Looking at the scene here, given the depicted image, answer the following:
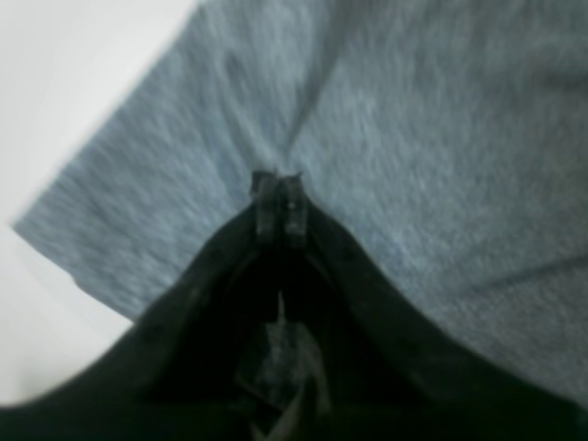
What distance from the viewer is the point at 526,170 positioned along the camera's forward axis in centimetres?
14.4

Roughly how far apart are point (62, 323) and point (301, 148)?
0.377 ft

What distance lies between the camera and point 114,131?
0.126 metres

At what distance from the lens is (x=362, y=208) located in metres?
0.137

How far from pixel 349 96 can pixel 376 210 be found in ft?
0.157

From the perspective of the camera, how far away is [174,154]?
0.128 meters

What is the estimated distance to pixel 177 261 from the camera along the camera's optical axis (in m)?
0.127

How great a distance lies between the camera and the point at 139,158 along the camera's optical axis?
126 millimetres

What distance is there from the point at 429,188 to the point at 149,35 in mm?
127

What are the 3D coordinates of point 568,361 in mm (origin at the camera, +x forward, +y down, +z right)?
(143, 60, 117)

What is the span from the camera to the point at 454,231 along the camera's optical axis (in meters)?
0.140

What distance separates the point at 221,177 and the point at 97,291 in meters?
0.065

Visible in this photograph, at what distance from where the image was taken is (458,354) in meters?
0.056

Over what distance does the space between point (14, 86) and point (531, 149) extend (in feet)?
0.682

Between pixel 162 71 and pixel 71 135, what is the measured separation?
0.042m

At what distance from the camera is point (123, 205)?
126 millimetres

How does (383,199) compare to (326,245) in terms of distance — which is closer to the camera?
(326,245)

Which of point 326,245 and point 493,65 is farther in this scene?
point 493,65

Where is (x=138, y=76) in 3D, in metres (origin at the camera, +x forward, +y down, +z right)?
(0.127, -0.056, -0.060)

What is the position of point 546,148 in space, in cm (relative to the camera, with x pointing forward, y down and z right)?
(14.4, -3.1, 10.8)

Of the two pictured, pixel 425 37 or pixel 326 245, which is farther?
pixel 425 37
